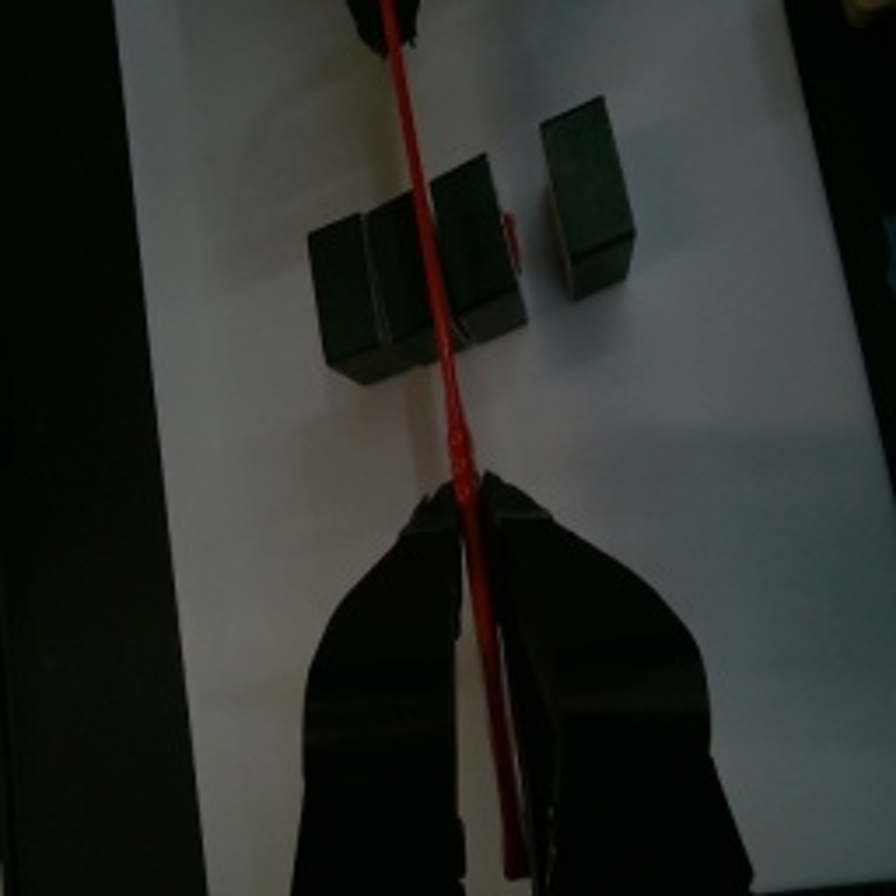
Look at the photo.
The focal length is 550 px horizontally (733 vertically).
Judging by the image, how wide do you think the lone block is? approx. 2.4 cm
